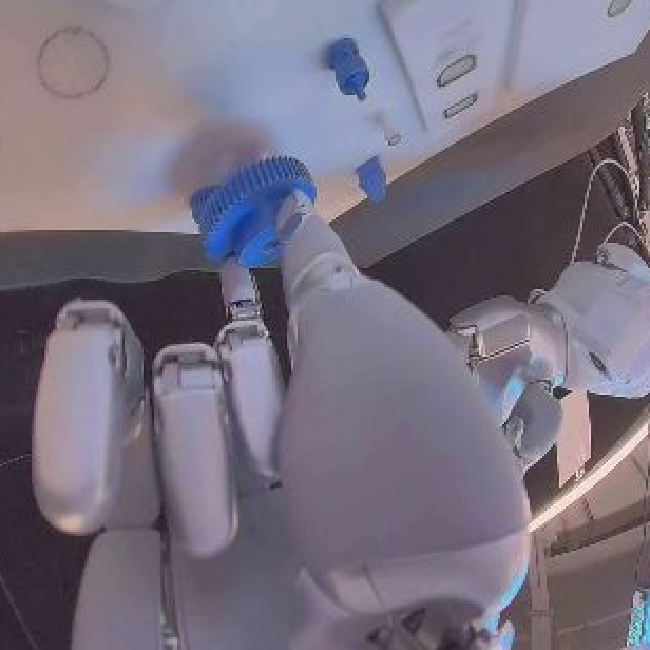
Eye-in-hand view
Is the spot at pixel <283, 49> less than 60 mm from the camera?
no
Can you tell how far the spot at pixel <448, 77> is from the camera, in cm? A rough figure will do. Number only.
12
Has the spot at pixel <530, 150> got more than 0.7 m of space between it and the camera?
no
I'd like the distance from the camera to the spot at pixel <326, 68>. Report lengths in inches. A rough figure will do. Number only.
4
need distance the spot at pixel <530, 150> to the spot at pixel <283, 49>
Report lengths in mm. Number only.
383
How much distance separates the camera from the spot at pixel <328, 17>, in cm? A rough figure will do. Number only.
8
